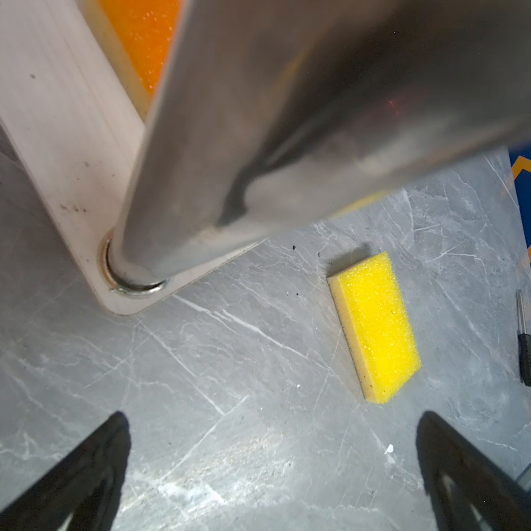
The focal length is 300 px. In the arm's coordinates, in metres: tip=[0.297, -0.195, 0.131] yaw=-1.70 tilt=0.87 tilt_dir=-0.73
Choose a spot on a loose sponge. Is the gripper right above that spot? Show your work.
Loose sponge: pixel (375, 326)
Going straight down, the gripper lands at: (172, 380)
Error right in the picture ≈ 0.179 m
Error up in the picture ≈ 0.032 m
Picture right, in the arm's axes = (cos(yaw), sin(yaw)) = (cos(-1.70), sin(-1.70)) = (-0.129, -0.992)
Picture up, in the arm's axes = (-sin(yaw), cos(yaw)) = (0.992, -0.129)
Move = error right × picture right + error up × picture up = 0.179 × (-0.129, -0.992) + 0.032 × (0.992, -0.129) = (0.009, -0.182) m
New position = tip + move = (0.297, -0.195) + (0.009, -0.182) = (0.306, -0.377) m
Length of the move = √(0.009² + (-0.182)²) = 0.182 m
Lined up (within 0.02 m)? 0.182 ≥ 0.02, so no
